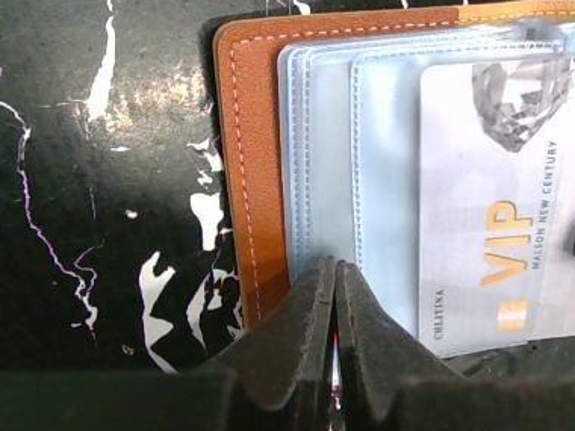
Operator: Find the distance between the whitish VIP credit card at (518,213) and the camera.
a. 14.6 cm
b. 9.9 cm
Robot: a.
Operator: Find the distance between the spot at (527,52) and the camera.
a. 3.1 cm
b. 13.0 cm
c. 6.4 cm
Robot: b.
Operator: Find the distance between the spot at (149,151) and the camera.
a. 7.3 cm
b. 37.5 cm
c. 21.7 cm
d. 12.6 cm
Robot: d.
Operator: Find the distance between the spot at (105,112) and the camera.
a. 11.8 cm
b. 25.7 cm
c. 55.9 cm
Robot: a.
